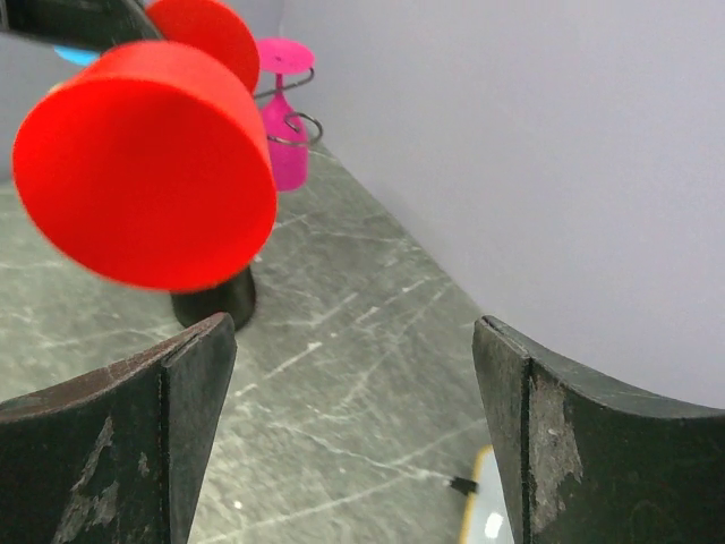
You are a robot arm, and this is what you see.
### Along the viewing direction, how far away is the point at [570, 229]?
It's 0.580 m away.

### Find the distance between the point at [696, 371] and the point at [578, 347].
It comes to 0.151 m.

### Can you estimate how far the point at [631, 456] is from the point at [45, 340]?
~0.696 m

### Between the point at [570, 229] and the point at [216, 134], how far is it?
Around 0.533 m, point to point.

